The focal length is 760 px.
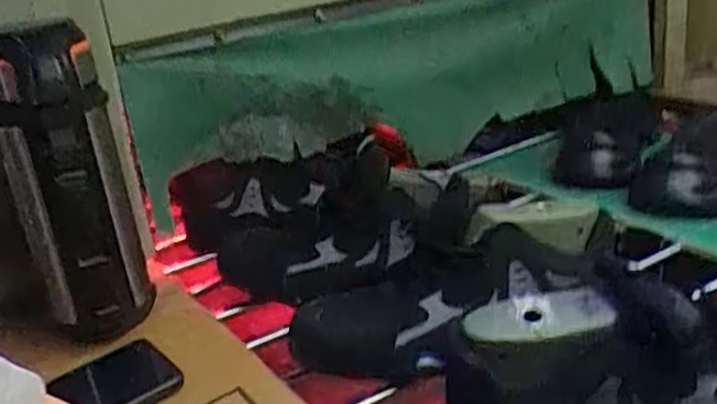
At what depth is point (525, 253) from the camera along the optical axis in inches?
24.72

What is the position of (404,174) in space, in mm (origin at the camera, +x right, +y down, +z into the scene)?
(44, -27, 734)

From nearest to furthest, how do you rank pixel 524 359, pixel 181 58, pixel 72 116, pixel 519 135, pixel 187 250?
pixel 524 359, pixel 72 116, pixel 181 58, pixel 187 250, pixel 519 135

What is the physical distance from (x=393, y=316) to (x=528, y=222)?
0.138 meters

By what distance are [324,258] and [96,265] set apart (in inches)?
9.03

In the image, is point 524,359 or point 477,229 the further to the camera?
point 477,229

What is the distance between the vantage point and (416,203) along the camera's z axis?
726 mm

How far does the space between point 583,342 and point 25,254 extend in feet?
1.538

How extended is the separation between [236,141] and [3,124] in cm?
29.6

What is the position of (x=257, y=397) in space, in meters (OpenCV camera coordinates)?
(-0.076, 0.149, 0.575)

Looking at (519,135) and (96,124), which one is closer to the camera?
(96,124)

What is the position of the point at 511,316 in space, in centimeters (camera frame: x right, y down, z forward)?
(10.1, 7.6, 50.1)

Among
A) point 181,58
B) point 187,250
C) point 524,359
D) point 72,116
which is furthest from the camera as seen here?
point 187,250

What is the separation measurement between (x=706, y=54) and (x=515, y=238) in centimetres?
72.9

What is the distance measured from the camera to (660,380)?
0.491m

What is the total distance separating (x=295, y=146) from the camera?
929mm

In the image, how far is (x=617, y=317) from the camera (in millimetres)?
490

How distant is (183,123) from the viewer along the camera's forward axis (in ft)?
2.888

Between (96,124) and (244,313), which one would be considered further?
(244,313)

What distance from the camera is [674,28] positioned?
3.556 ft

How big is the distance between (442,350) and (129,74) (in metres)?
0.460

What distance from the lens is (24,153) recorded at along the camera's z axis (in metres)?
0.602

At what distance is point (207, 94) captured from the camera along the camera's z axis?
85.4cm
